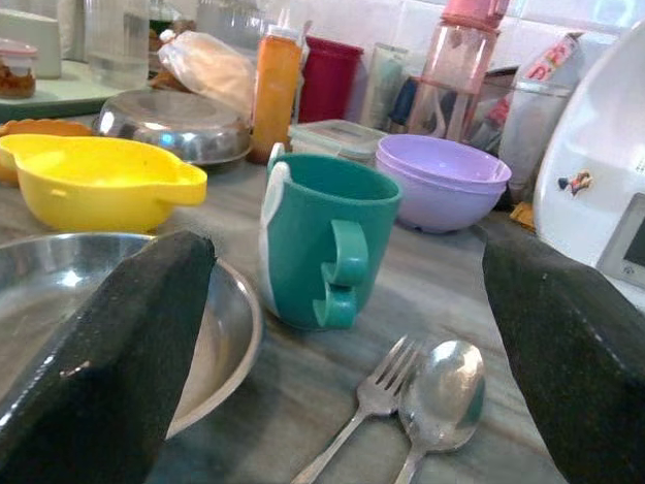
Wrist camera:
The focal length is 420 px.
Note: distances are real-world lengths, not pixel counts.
Let me check the distance from point (546, 340) to point (326, 449). About 0.134 m
how far away is point (69, 160) from the camera in this shot About 0.314 m
Can you tell how far point (326, 449) is from the camera? About 0.178 m
